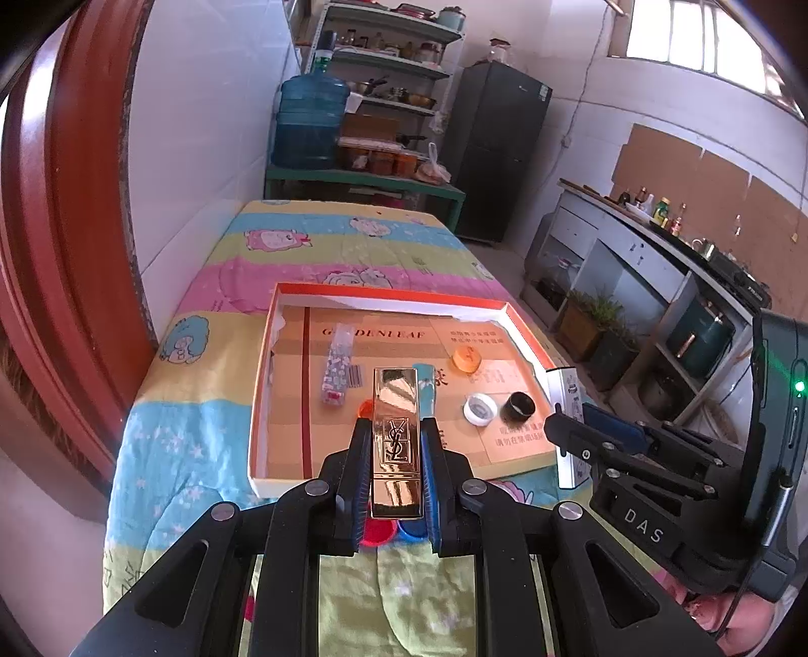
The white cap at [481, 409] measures 0.031 meters across.
